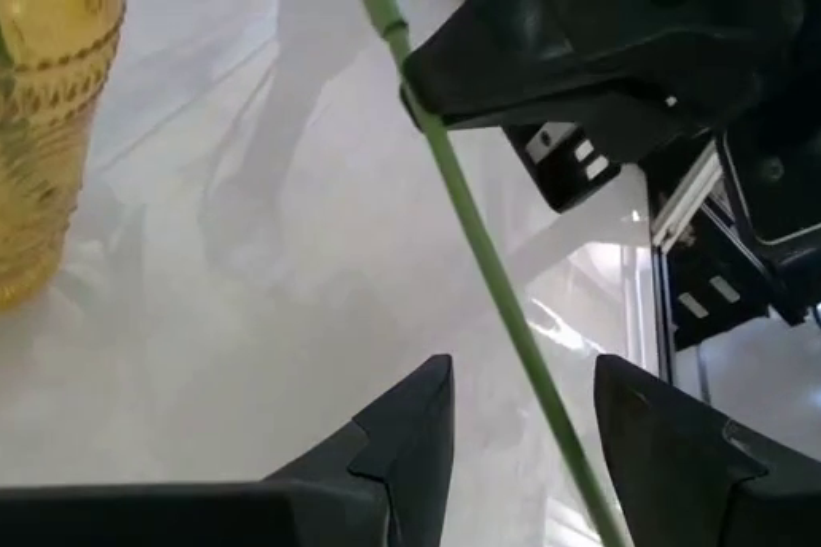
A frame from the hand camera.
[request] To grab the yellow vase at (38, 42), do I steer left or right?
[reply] left
